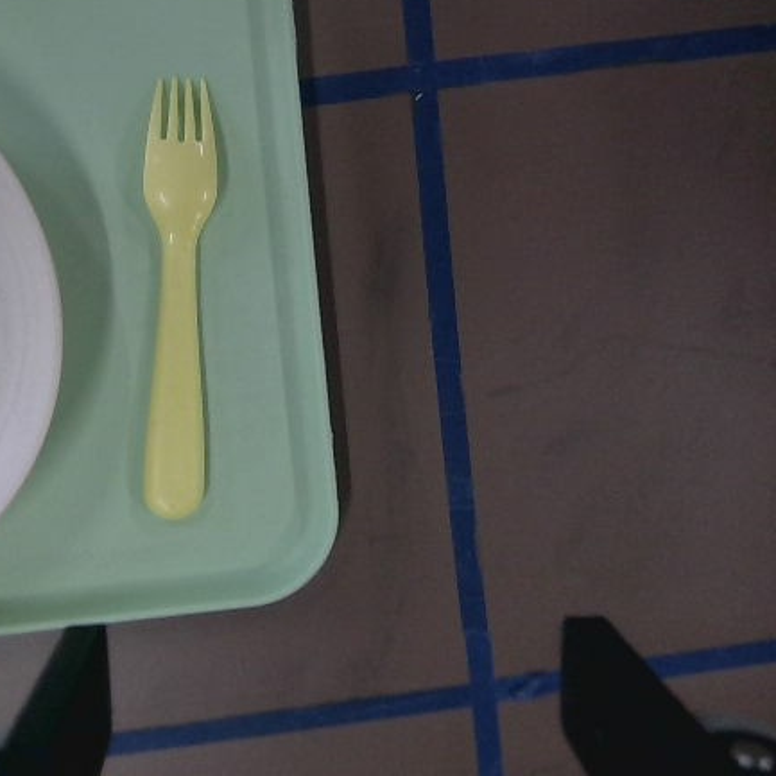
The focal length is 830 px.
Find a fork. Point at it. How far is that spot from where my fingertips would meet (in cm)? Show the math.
Where the fingertips would meet: pixel (330, 648), depth ≈ 16.0 cm
Fork: pixel (180, 301), depth ≈ 30.1 cm
Forward = object depth - fingertip depth = 30.1 - 16.0 = 14.1 cm
Right of the fingertips ≈ -4.4 cm
Down from the fingertips ≈ -7.5 cm
Distance = √(forward² + right² + down²) = √(14.1² + (-4.4)² + (-7.5)²) = 16.6 cm
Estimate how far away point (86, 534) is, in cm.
31.1
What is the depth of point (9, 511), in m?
0.310
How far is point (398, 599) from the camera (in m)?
0.321
